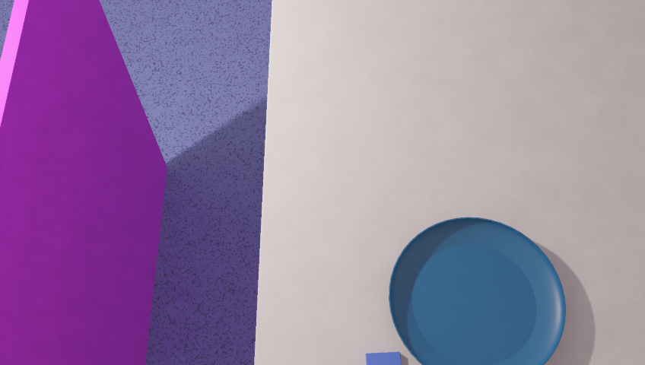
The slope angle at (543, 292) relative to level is 21°.
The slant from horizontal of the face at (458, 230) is 26°.
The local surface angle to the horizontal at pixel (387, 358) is 0°.
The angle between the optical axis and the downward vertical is 25°.
